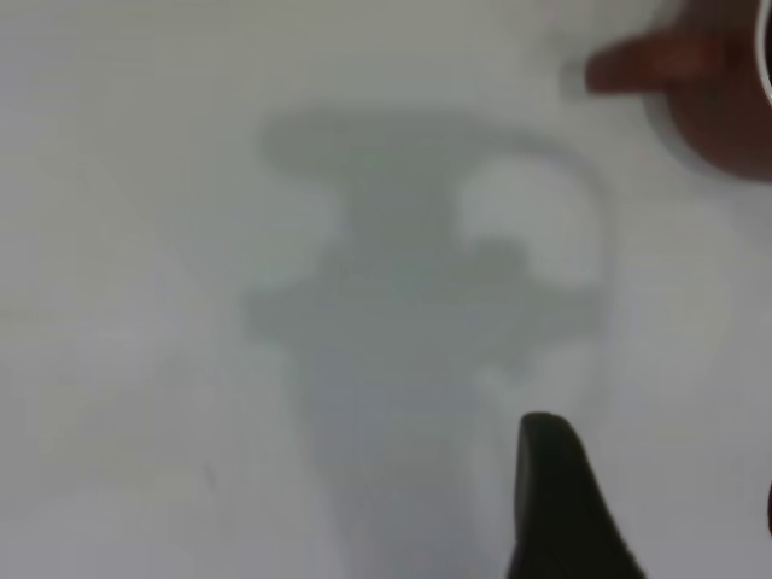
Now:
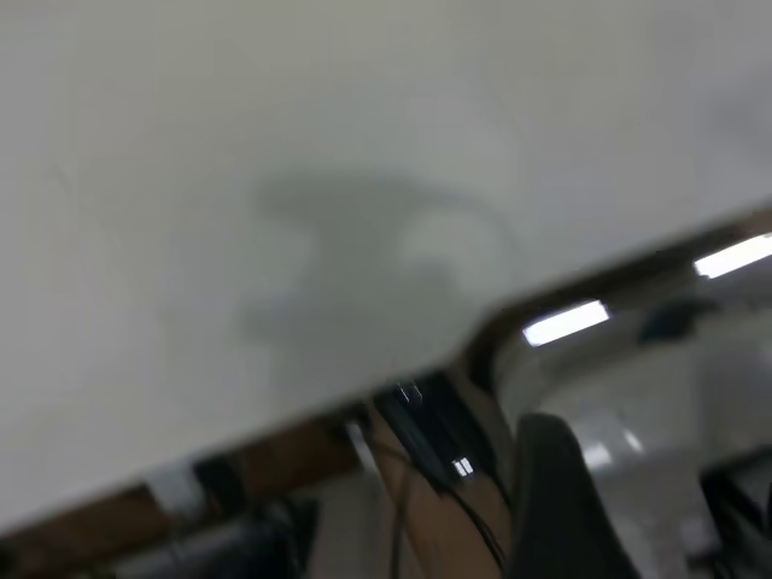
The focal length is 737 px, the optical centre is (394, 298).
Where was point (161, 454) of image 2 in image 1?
out of view
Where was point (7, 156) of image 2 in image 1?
[181, 487]
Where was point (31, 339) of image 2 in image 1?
out of view
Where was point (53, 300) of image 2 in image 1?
out of view
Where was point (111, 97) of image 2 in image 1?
[317, 429]
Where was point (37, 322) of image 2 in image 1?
out of view
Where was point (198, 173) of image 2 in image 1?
[413, 529]
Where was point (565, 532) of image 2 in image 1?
on the gripper
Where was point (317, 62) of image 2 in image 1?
[584, 411]
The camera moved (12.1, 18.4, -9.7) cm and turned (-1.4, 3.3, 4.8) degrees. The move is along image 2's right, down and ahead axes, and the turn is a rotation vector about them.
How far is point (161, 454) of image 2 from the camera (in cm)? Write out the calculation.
In image 1: out of view, so can't triangulate
Estimated depth ≈ 49.7 cm
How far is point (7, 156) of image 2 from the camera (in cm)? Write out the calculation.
In image 1: (181, 487)
Lens distortion: small
Corrected for the turn = (181, 487) rotated by (1.4, -3.3, -4.8) degrees = (152, 490)
Parallax in y = 490 − 156 = 334 px
Pixels from centre = 490 − 298 = 192 px
Depth = (focal length × move down − pixels from centre × move ahead) / parallax = (737 × 18.4 − 192 × (-9.7)) / 334 = (13560.8 − (-1862.4)) / 334 = 15423.2 / 334 = 46.2 cm
